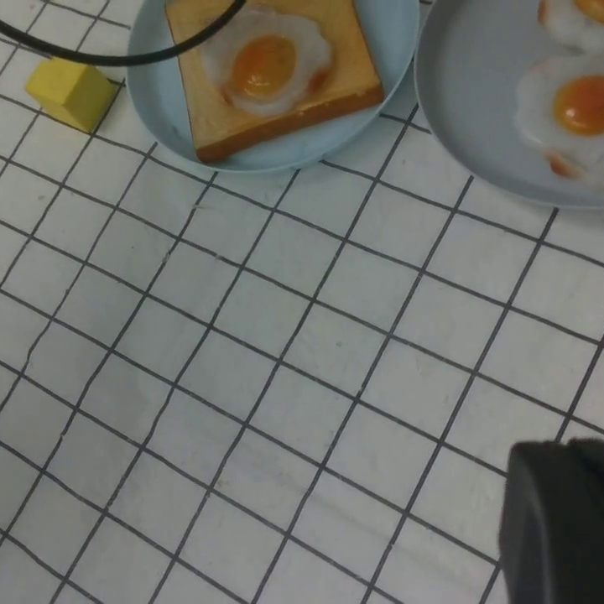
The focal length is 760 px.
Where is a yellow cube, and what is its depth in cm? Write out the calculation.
Location: (67, 86)
Endpoints: (54, 118), (84, 65)
Size in the image = √((84 − 54)² + (118 − 65)²) = 61 px
Actual size ≈ 4.1 cm
Distance from the camera = focal length × actual size / size in the image = 760 × 4.1 / 61 = 51.1 cm
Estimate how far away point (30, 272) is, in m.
0.489
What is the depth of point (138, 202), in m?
0.481
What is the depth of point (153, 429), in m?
0.432
